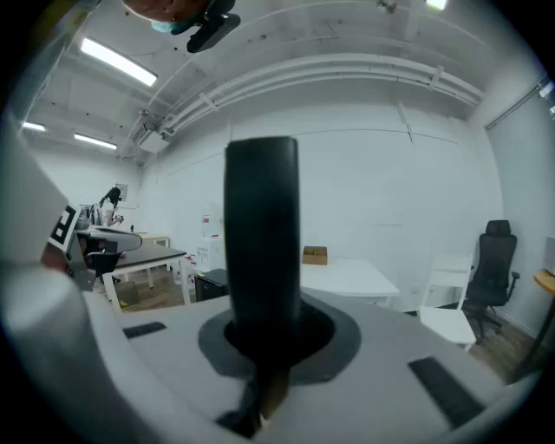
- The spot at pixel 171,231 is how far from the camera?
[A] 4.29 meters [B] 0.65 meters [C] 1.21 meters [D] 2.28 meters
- [D]
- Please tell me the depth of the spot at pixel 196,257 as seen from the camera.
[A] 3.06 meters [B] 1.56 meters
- [B]
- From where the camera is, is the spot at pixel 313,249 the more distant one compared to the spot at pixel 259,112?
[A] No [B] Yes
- [A]
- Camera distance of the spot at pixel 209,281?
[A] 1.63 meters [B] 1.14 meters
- [B]
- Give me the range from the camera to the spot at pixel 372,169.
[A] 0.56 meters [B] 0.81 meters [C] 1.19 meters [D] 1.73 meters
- [C]
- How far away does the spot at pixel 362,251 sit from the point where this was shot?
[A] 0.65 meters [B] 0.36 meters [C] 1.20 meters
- [C]
